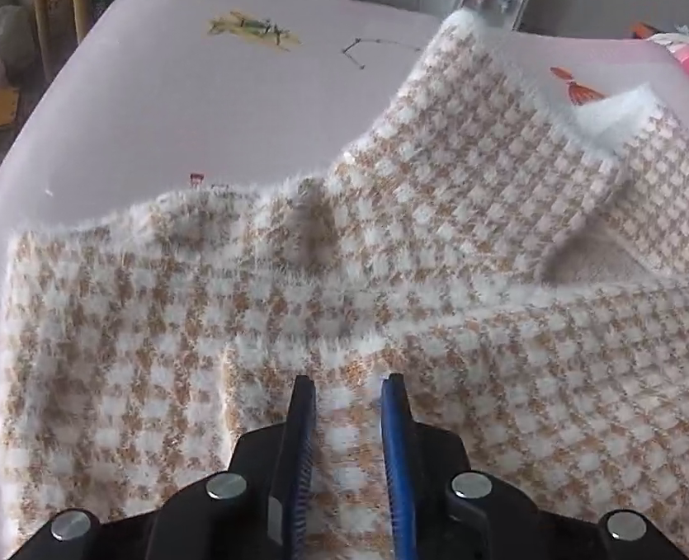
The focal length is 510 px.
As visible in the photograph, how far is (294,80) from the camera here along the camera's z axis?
305 millimetres

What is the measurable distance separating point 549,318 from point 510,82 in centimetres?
12.5

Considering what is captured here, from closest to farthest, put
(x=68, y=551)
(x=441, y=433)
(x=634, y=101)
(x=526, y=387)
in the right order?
(x=68, y=551), (x=441, y=433), (x=526, y=387), (x=634, y=101)

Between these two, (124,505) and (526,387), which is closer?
(124,505)

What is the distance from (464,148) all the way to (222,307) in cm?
13.0

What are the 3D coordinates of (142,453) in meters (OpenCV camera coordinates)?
(-0.060, 0.051, 0.136)

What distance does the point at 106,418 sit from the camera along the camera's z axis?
0.453ft

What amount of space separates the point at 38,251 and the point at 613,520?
0.174m

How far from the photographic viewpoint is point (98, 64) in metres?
0.280

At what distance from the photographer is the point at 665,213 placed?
9.71 inches

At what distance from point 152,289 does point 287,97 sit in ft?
0.582

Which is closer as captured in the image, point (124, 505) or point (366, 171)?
point (124, 505)

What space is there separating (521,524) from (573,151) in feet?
0.694

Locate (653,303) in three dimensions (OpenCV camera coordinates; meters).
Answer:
(0.124, 0.010, 0.177)

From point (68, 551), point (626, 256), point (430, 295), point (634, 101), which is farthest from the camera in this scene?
point (634, 101)

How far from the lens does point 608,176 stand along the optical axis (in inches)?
9.26

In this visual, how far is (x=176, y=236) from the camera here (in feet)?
0.603

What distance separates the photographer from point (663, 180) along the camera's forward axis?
0.251m

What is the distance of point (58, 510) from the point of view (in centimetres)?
11.3

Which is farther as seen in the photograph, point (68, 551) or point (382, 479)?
point (382, 479)

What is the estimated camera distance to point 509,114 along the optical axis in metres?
0.223

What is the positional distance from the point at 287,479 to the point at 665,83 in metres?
0.520

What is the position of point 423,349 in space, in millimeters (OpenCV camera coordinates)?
(23, 21, 148)
